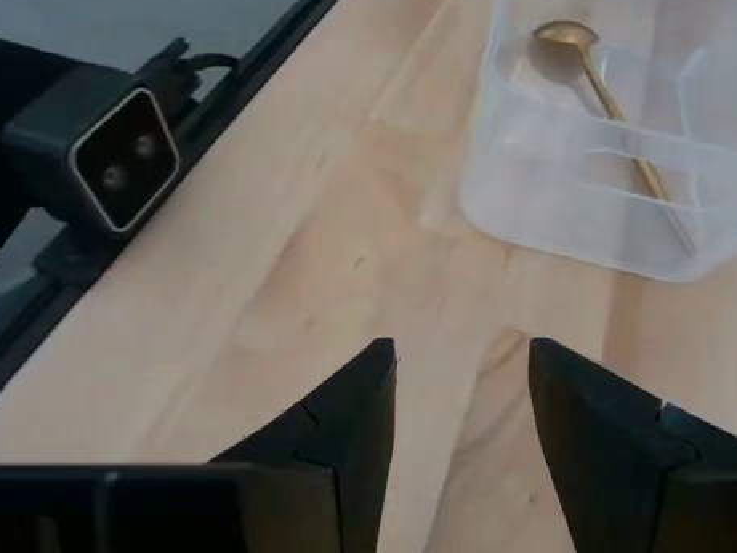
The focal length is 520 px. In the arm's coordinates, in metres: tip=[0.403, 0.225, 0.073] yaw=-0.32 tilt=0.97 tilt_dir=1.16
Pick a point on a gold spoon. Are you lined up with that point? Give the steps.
Gold spoon: at (564, 32)
Where the gripper would land, going straight down: (417, 465)
Offset right in the image ≈ 0.087 m
Offset up in the image ≈ 0.253 m
Image right, in the arm's axes = (cos(yaw), sin(yaw)) = (cos(-0.32), sin(-0.32)) = (0.949, -0.315)
Image up, in the arm's axes = (-sin(yaw), cos(yaw)) = (0.315, 0.949)
Move = offset right * image right + offset up * image up = 0.087 * (0.949, -0.315) + 0.253 * (0.315, 0.949) = (0.162, 0.213) m
Target = tip + move = (0.403, 0.225) + (0.162, 0.213) = (0.565, 0.438) m
Length of the move = sqrt(0.162^2 + 0.213^2) = 0.268 m
Lined up (within 0.02 m)? 0.268 >= 0.02, so no
